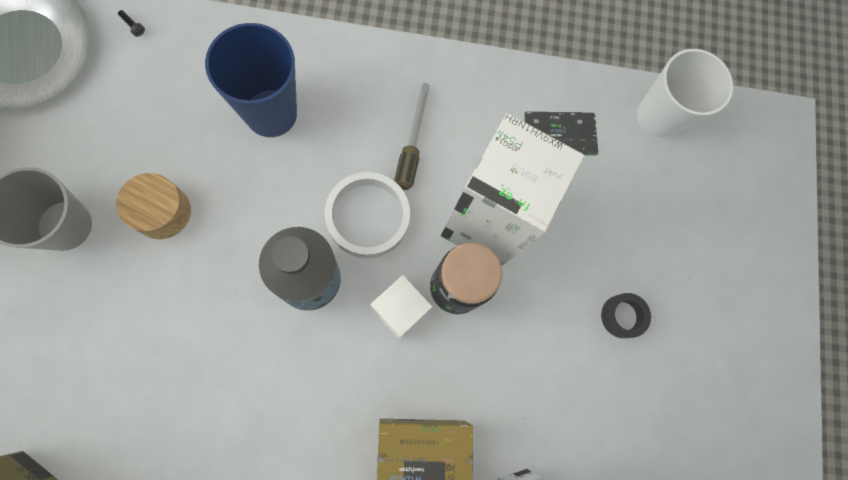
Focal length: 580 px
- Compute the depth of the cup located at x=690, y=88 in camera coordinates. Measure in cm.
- around 67.3 centimetres
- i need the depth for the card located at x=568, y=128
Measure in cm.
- around 69.1 centimetres
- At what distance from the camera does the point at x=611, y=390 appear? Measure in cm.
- around 63.1 centimetres
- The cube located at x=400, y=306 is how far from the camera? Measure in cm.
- around 58.8 centimetres
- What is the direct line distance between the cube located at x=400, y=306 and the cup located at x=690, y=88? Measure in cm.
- around 41.8 centimetres
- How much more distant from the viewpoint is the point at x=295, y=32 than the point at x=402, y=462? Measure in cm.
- around 14.3 centimetres
